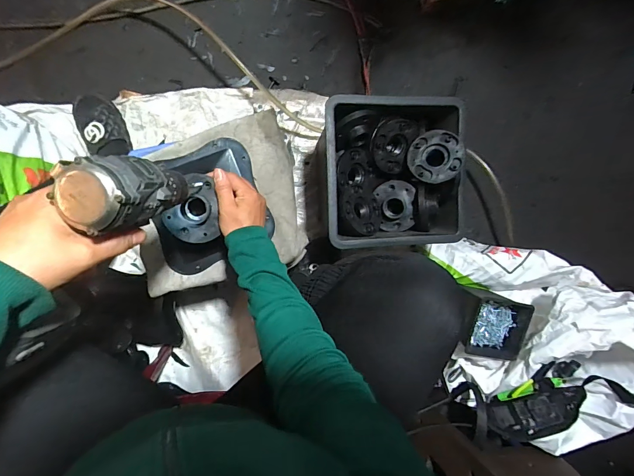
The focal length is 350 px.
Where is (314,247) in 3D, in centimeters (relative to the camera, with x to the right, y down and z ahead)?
(-0.5, 2.2, 80.9)

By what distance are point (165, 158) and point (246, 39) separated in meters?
0.423

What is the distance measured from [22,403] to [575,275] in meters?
1.007

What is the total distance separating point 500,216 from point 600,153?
574mm

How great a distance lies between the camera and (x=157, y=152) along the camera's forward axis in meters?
0.536

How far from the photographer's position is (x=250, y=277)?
1.478 ft

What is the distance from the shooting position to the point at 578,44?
3.016 feet

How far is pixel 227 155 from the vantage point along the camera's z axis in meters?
0.552

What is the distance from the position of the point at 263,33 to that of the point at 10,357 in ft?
2.546

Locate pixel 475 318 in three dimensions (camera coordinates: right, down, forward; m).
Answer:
(0.333, 0.170, 0.725)

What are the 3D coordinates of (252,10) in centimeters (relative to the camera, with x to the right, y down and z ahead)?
(-14.6, -51.6, 78.5)

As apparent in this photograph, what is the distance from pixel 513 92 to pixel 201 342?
1.184 meters

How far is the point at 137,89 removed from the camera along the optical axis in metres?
0.755

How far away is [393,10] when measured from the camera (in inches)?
33.79

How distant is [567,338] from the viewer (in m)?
0.675

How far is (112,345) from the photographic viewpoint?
0.657 meters

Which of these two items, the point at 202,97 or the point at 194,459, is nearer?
the point at 194,459

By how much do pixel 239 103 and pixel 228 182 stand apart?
0.368m

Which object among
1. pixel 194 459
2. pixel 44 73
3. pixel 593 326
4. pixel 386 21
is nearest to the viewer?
pixel 194 459

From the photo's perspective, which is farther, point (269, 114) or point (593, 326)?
point (593, 326)

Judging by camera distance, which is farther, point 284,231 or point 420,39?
point 420,39

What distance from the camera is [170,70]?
0.763 metres

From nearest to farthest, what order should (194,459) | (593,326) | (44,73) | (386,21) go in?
(194,459) < (593,326) < (44,73) < (386,21)
